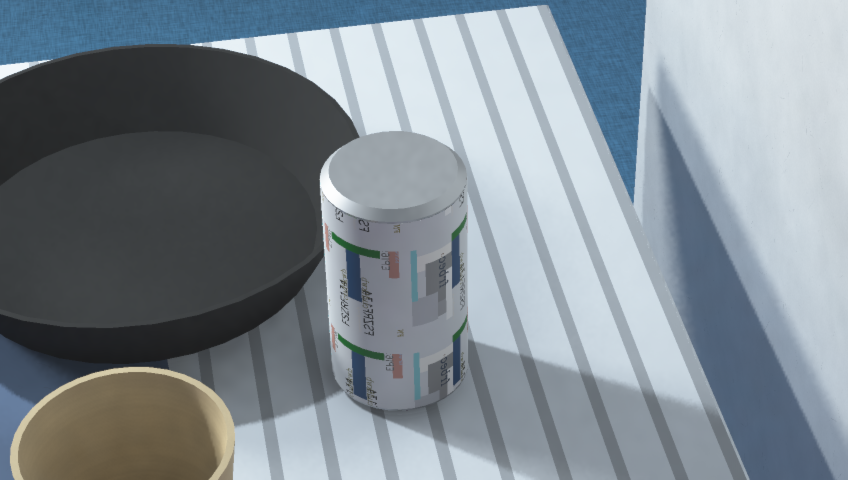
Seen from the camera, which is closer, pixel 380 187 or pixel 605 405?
pixel 380 187

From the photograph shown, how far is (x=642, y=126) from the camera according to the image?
127.2 cm

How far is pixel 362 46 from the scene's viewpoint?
1163 millimetres

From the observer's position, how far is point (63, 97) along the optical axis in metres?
1.078

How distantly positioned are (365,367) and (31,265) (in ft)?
0.682

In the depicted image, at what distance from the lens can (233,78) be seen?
1078mm

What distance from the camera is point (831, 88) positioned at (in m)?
0.904

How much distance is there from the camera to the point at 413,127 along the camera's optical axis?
3.599 ft

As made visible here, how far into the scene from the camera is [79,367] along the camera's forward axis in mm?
946

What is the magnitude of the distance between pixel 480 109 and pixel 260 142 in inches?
5.11

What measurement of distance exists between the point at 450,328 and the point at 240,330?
0.119m

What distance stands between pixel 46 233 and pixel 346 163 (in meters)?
0.227

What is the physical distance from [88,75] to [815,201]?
40.9 cm

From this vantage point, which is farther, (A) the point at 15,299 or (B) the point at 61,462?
(A) the point at 15,299

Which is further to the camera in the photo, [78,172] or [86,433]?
[78,172]

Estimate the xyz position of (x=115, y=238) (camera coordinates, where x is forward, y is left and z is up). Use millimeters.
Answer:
(1017, 162, 1)

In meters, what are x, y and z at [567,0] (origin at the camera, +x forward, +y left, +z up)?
(2.646, -0.196, 0.328)

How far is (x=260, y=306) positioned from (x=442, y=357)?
99 millimetres

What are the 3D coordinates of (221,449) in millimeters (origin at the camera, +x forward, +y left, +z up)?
(775, 81, -84)

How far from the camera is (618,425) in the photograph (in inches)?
35.77

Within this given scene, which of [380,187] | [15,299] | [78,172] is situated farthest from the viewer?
[78,172]

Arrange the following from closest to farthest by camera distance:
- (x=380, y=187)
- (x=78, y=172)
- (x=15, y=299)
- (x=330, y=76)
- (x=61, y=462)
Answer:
1. (x=61, y=462)
2. (x=380, y=187)
3. (x=15, y=299)
4. (x=78, y=172)
5. (x=330, y=76)

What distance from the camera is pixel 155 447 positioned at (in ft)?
2.641
